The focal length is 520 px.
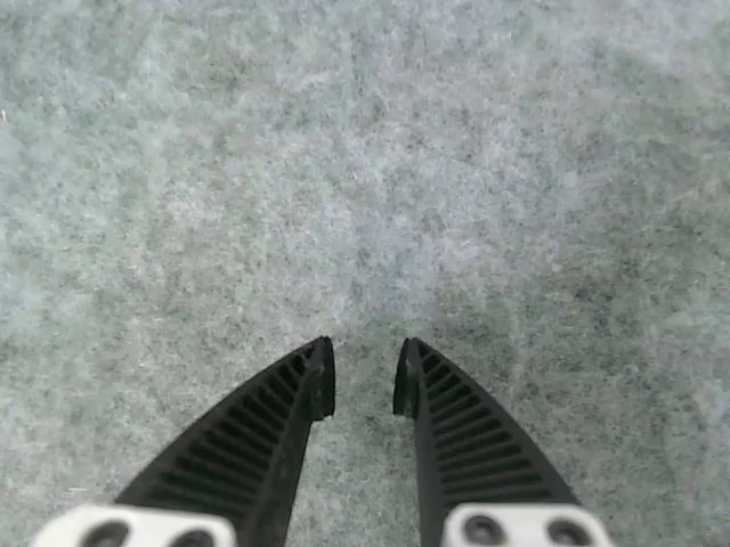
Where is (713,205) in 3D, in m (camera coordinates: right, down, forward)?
(0.094, -0.016, 0.138)

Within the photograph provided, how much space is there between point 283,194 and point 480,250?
0.183 feet

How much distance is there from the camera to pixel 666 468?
132 mm

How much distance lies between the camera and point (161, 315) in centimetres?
14.0

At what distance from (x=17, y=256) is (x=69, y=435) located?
5.1 cm

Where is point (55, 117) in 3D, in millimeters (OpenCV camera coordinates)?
(-86, -42, 147)

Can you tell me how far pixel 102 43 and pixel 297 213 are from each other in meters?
0.08

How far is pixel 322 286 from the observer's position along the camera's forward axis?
140 mm

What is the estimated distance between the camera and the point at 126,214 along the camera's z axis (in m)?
0.14

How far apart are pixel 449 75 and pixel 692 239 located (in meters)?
0.08

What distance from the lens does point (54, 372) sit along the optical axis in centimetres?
14.0

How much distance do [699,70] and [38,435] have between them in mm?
204

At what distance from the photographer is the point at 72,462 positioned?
0.14 metres

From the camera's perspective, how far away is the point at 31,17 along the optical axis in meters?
0.15

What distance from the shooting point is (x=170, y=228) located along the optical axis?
0.468ft

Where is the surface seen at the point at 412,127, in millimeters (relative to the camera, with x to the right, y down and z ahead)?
(15, -39, 143)

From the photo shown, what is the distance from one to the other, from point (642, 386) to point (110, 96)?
6.47 inches

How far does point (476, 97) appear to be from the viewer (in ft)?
0.47
